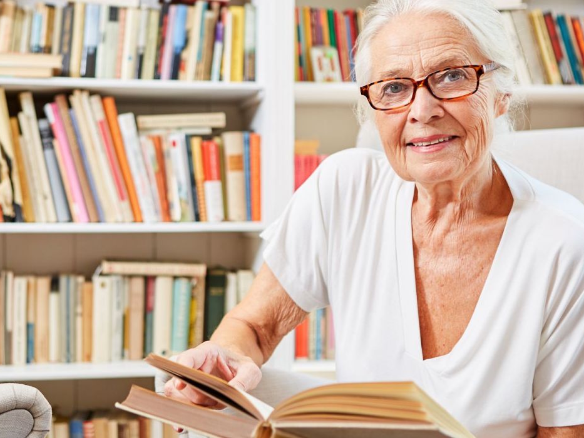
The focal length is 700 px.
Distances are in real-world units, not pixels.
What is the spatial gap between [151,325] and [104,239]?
322 millimetres

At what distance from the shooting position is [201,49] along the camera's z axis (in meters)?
1.86

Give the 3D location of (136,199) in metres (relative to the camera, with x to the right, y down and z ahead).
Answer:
(-0.41, -0.05, 1.83)

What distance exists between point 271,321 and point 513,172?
43cm

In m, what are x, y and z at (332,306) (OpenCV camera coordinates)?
(0.06, 0.14, 1.15)

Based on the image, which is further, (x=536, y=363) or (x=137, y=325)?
(x=137, y=325)

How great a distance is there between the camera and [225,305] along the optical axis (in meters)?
1.93

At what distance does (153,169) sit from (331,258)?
0.86 metres

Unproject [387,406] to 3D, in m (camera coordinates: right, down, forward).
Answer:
(0.07, 0.14, 0.52)

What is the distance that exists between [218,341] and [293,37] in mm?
1033

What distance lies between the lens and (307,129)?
2.16 metres

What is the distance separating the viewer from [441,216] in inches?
41.0

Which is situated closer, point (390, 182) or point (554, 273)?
point (554, 273)

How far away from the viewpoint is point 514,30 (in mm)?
1983

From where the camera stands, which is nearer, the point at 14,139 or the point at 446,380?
the point at 446,380

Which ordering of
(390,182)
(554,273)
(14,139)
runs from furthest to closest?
1. (14,139)
2. (390,182)
3. (554,273)

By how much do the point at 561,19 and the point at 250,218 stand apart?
3.40 ft

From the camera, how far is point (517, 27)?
78.2 inches

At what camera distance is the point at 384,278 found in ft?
3.46

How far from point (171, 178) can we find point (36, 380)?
69 centimetres

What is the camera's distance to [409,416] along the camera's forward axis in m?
0.51

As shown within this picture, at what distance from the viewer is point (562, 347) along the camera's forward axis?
3.01 feet

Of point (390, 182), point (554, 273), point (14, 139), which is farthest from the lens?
point (14, 139)
